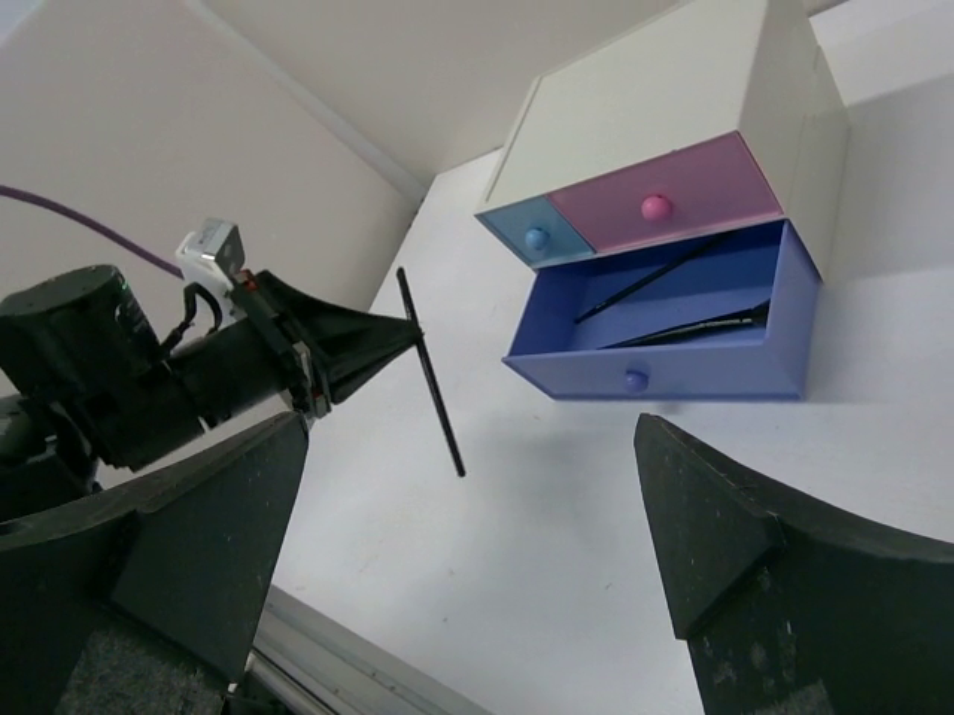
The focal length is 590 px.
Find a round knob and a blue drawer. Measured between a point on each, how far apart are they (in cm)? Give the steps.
Round knob: pixel (658, 207), depth ≈ 39.9 cm
Blue drawer: pixel (760, 264), depth ≈ 46.5 cm
Difference across the image ≈ 10.5 cm
Depth difference = 46.5 - 39.9 = 6.6 cm
Distance = √(difference across the image² + depth difference²) = √(10.5² + 6.6²) = 12.4 cm
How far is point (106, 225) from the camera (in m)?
0.744
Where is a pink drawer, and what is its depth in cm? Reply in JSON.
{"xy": [707, 186], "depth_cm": 37.5}
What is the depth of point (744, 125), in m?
0.334
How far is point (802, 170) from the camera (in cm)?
39.2
